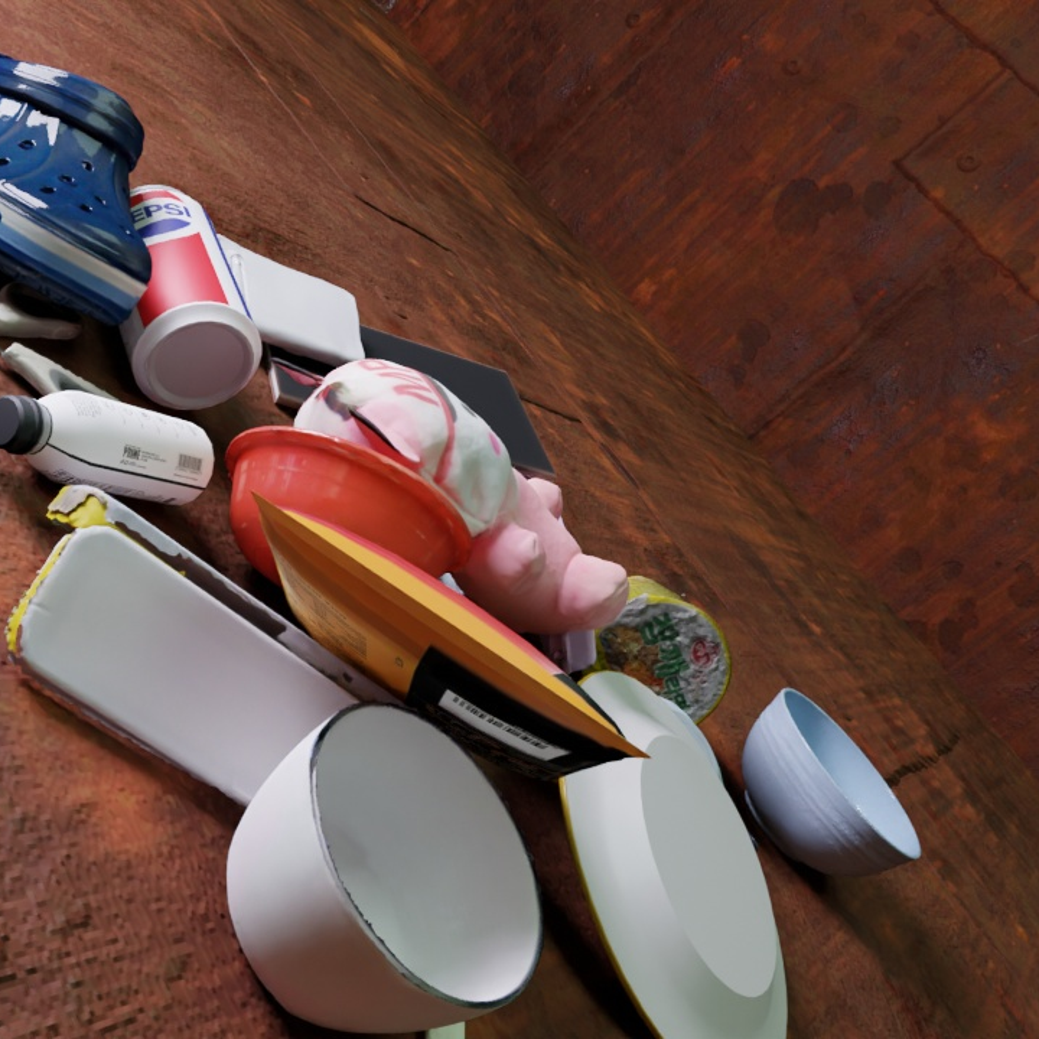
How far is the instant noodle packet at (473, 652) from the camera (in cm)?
55.1
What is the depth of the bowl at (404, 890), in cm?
47.3
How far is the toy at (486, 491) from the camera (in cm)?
72.1
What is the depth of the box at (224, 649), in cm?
54.7
